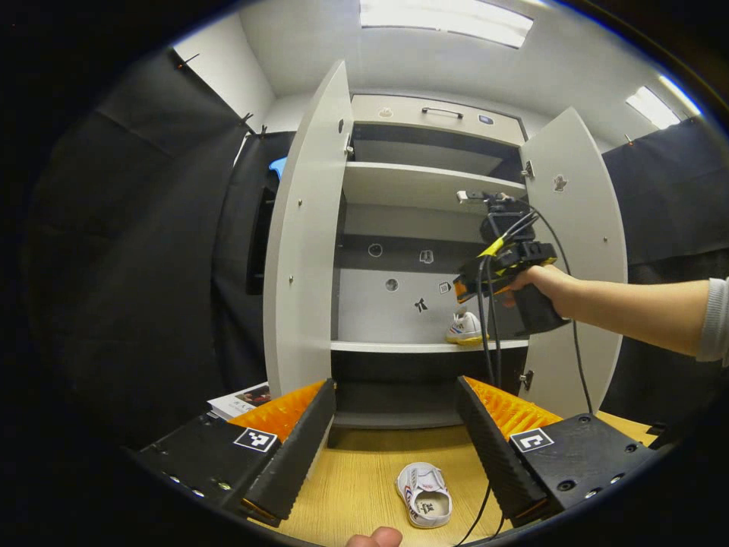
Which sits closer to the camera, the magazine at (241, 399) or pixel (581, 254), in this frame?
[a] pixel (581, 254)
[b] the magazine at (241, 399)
a
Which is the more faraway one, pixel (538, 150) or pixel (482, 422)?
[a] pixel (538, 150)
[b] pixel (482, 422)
a
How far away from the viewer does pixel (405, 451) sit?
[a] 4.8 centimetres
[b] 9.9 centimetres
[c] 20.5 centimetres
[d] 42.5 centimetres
d
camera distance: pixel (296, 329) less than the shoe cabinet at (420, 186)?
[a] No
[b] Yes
b
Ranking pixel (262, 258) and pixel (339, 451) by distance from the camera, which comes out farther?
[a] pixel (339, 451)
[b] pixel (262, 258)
a
